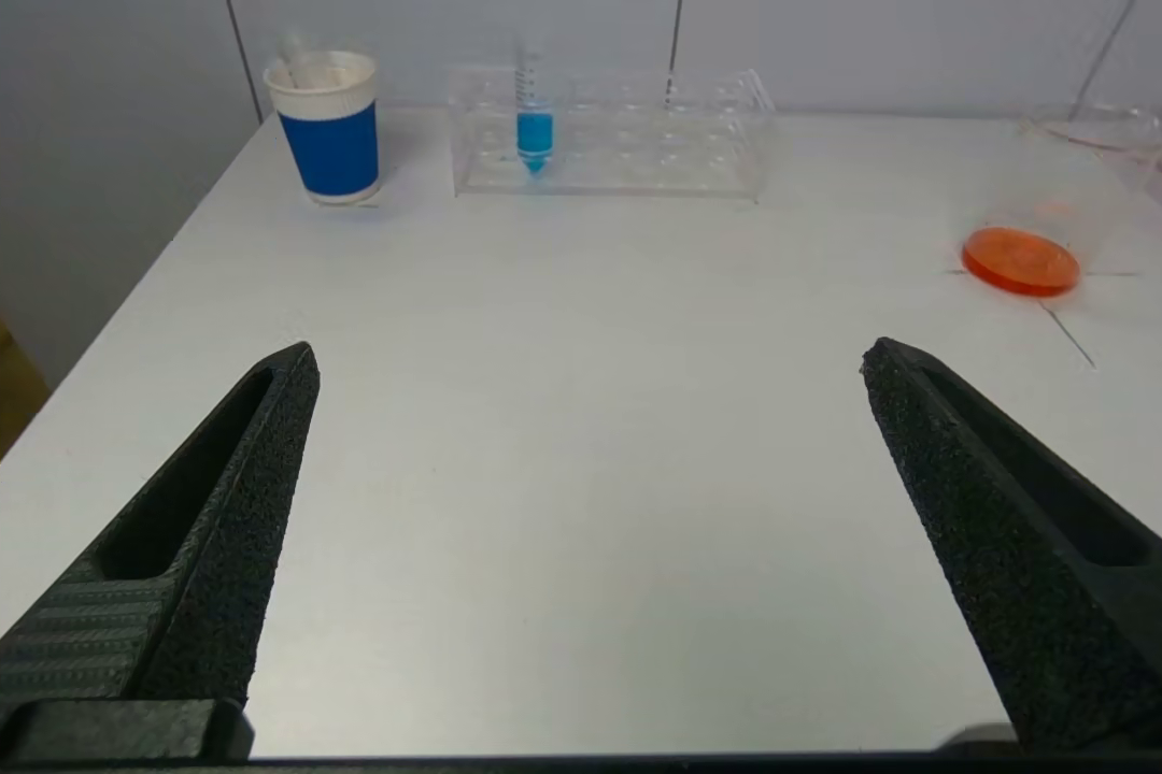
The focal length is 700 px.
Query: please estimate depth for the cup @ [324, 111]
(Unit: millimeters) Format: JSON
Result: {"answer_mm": 476}
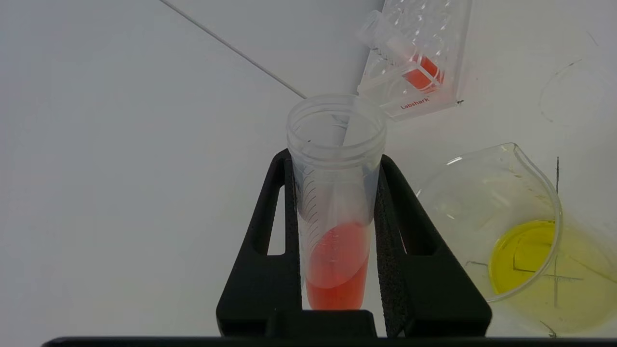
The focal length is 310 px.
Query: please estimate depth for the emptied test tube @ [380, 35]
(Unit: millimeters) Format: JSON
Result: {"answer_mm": 295}
